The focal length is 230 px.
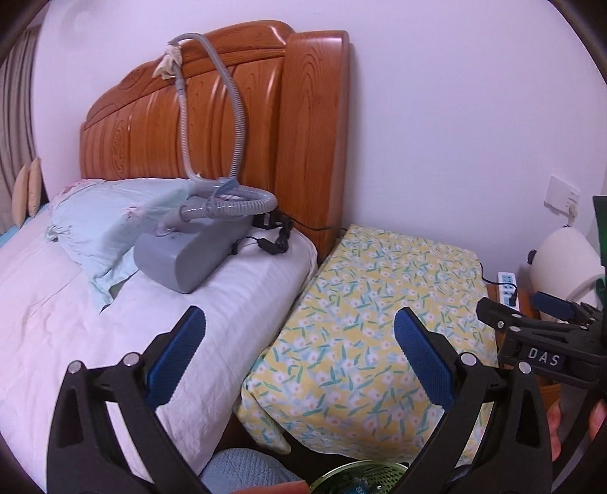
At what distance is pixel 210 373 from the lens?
0.259 meters

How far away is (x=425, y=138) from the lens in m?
0.485

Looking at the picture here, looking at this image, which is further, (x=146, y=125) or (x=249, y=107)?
(x=146, y=125)

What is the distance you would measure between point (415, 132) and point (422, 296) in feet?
1.309

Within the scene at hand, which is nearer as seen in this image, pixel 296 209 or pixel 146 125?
pixel 296 209

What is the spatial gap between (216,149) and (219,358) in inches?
18.89

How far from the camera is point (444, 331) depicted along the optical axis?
0.340m

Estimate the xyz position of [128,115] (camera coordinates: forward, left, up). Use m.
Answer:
(0.639, 0.691, 0.533)

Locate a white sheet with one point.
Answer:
[95,327]

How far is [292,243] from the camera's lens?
1.603 ft

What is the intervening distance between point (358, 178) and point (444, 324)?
0.434 meters

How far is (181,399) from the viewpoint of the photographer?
21.6 cm

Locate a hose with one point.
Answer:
[258, 202]

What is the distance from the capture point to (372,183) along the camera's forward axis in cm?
60.3

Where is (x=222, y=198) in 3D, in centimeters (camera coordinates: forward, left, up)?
(33.2, 11.6, 7.3)

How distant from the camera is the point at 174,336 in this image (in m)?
0.080

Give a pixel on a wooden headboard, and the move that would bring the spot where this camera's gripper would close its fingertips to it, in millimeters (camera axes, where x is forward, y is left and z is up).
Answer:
(228, 114), offset (352, 172, 356)

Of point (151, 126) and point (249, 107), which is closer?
point (249, 107)

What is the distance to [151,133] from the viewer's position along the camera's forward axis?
0.597 metres

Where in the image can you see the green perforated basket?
(360, 473)

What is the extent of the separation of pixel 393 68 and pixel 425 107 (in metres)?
0.128
